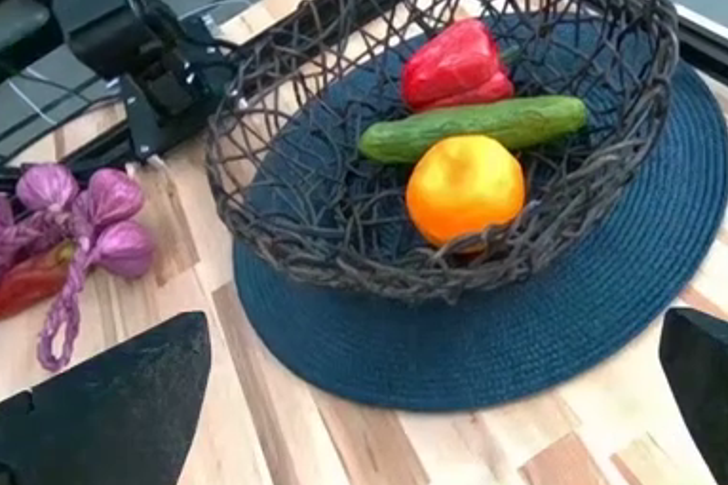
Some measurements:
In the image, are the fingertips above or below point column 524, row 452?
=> Above
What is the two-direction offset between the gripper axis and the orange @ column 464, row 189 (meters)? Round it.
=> Right by 0.04 meters, down by 0.06 meters
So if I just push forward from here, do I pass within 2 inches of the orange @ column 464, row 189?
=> No
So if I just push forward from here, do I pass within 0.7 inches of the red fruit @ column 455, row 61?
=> No
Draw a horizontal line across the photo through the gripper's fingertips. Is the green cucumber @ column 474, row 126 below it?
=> No
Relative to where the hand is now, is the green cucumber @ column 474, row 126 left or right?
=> Right
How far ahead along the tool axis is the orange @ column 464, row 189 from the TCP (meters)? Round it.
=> Roughly 0.27 meters
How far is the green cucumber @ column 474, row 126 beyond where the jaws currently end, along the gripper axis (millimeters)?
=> Roughly 336 millimeters
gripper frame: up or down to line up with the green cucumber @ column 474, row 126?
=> Down
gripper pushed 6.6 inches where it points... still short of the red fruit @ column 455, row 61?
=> Yes
